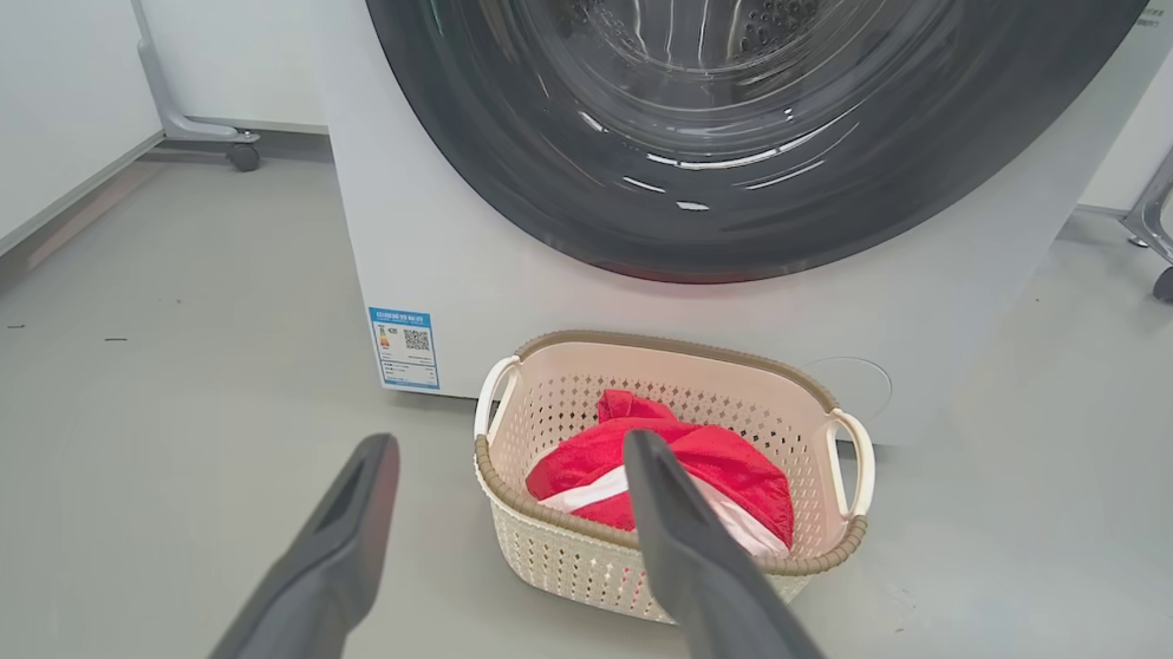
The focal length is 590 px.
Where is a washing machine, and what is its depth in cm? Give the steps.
Location: (740, 142)
Edge pixels: (340, 188), (1082, 188)
Size in pixels = 1082 - 340 = 742 px
Physical size ≈ 53.9 cm
Distance = focal length * physical size / size in pixels = 590 * 53.9 / 742 = 42.9 cm
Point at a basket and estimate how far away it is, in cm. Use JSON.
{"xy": [734, 390], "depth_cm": 50.8}
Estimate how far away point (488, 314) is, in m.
0.54
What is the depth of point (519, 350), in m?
0.51
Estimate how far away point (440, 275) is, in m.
0.52
